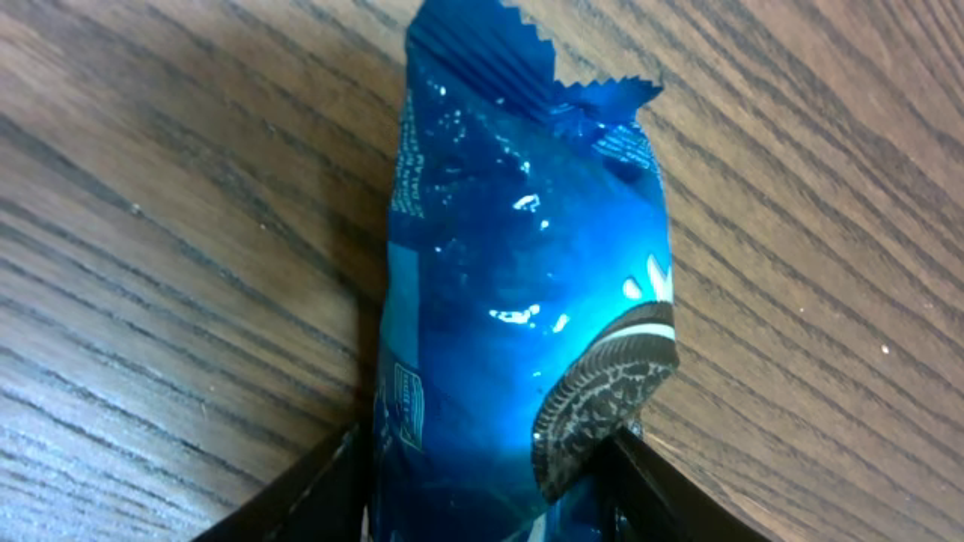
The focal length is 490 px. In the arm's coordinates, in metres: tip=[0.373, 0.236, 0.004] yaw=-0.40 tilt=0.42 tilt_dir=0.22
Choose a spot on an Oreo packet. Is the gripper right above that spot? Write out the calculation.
Oreo packet: at (527, 351)
Spot straight below the gripper: (476, 448)
Offset right in the image ≈ -0.001 m
Offset up in the image ≈ 0.029 m
Image right, in the arm's axes = (cos(yaw), sin(yaw)) = (cos(-0.40), sin(-0.40)) = (0.921, -0.389)
Image up, in the arm's axes = (-sin(yaw), cos(yaw)) = (0.389, 0.921)
Move = offset right × image right + offset up × image up = -0.001 × (0.921, -0.389) + 0.029 × (0.389, 0.921) = (0.010, 0.027) m
New position = tip + move = (0.373, 0.236) + (0.010, 0.027) = (0.383, 0.263) m
Length of the move = √(0.010² + 0.027²) = 0.029 m
Lined up (within 0.02 m)? 0.029 ≥ 0.02, so no
